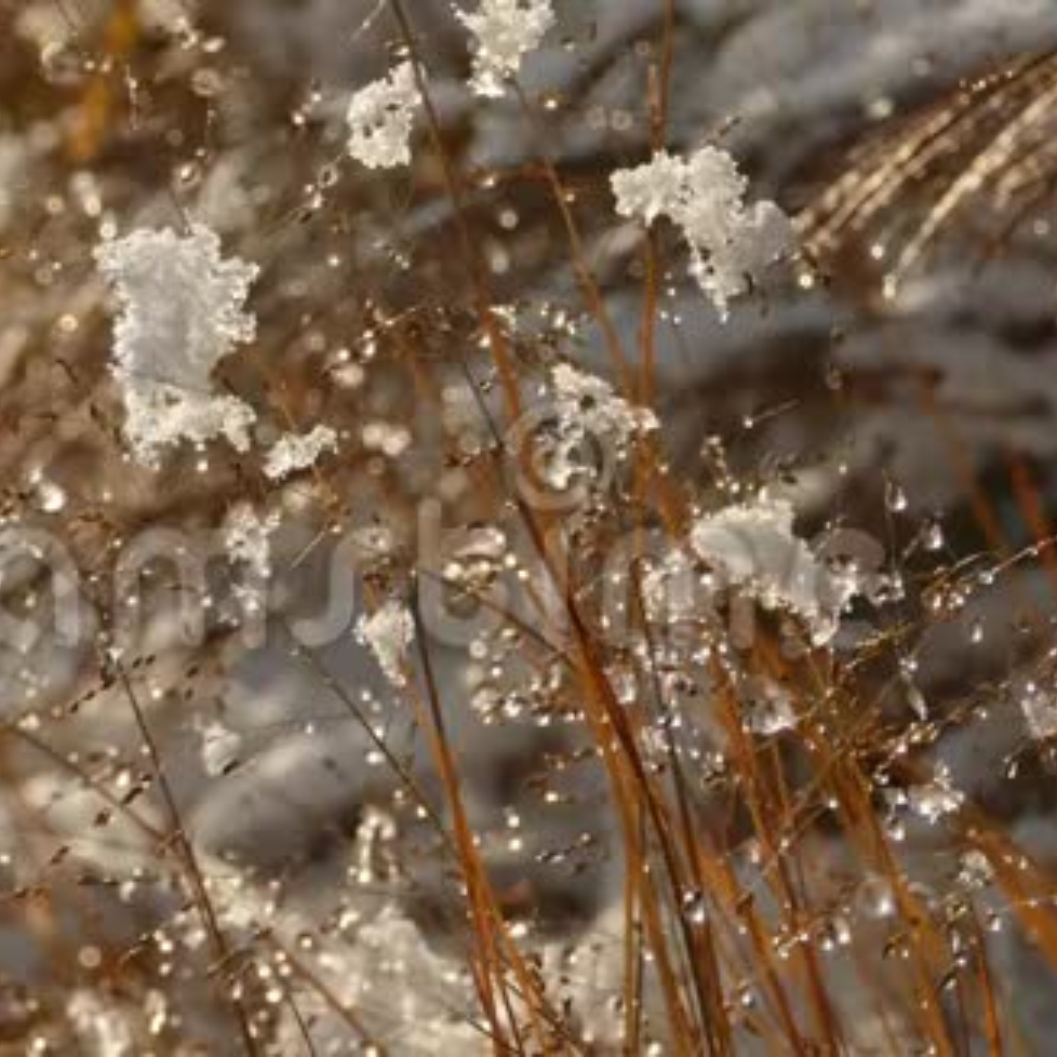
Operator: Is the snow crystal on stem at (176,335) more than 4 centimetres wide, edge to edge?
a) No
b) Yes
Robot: a
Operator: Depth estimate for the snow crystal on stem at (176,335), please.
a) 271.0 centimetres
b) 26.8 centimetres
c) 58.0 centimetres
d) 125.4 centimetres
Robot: c
